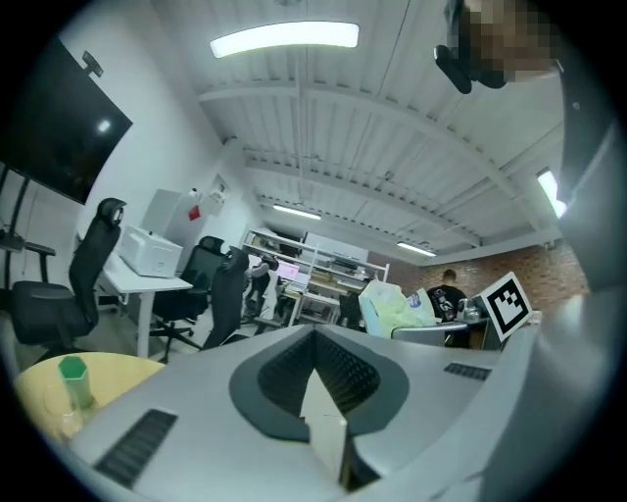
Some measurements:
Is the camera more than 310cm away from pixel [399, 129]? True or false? false
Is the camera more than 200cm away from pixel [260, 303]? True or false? true
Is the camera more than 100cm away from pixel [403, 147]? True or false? true
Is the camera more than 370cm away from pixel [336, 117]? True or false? false
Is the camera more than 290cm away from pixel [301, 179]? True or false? true
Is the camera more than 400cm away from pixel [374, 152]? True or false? false
